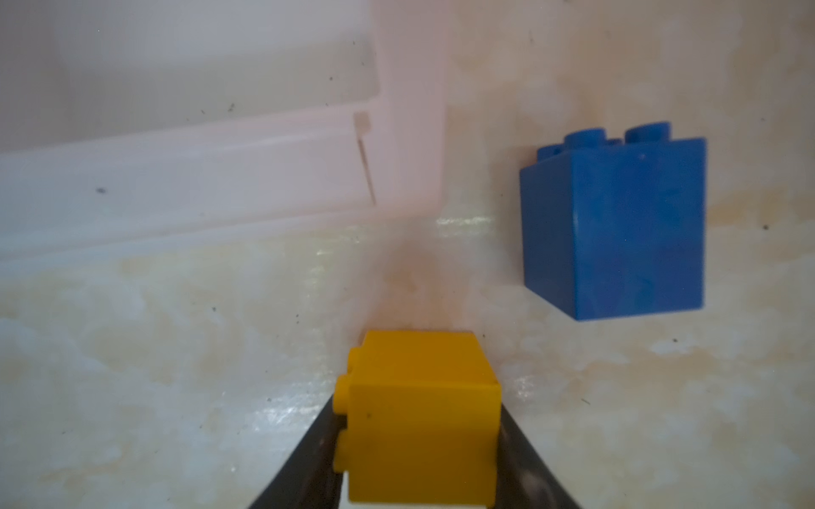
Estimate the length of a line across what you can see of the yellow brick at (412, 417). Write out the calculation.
Actual size ≈ 3.8 cm
Opposite edges: (346, 415), (499, 420)
Apparent size = √((499 − 346)² + (420 − 415)²) = 153 px
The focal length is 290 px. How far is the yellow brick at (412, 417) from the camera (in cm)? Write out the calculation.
Distance = focal length × actual size / apparent size = 290 × 3.8 / 153 = 7.2 cm
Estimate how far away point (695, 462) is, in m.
0.108
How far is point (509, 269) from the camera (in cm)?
10.0
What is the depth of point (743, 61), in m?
0.094
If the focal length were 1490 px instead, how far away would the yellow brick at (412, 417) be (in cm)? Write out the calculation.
Distance = focal length × actual size / apparent size = 1490 × 3.8 / 153 = 37.0 cm
